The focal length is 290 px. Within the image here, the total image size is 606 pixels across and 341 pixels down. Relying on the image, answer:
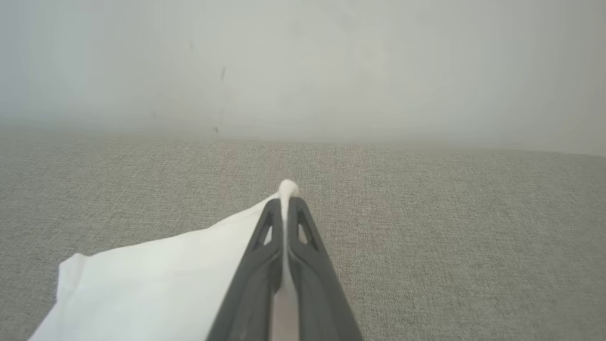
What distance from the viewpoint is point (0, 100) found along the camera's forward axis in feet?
1.482

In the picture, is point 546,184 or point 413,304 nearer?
point 413,304

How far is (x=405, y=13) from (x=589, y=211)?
0.258m

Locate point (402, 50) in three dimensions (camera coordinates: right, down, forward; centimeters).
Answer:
(11.7, -14.2, 35.8)

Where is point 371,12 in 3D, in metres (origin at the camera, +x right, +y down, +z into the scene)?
(0.075, -0.174, 0.336)

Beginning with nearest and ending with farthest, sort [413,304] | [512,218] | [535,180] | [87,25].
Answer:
[413,304] < [512,218] < [535,180] < [87,25]

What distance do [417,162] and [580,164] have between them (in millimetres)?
157

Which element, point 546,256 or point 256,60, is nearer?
point 546,256

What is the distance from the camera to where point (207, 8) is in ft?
1.145

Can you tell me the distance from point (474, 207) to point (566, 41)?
26.5cm

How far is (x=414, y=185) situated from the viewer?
23.7 cm

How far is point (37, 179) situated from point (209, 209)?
0.168 m

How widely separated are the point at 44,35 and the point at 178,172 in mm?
331

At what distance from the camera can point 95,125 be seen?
46.9 cm

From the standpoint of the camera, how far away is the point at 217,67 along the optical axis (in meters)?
0.393

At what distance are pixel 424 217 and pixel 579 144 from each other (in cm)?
37.3

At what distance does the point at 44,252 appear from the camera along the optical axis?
0.180m

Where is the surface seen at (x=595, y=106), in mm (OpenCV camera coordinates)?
(377, -84, 374)

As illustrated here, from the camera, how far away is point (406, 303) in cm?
15.7

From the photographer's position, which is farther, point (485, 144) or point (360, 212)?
point (485, 144)

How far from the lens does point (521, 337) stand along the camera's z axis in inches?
5.65

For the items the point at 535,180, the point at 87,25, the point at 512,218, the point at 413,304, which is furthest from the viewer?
the point at 87,25

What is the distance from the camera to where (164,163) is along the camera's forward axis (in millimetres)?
261
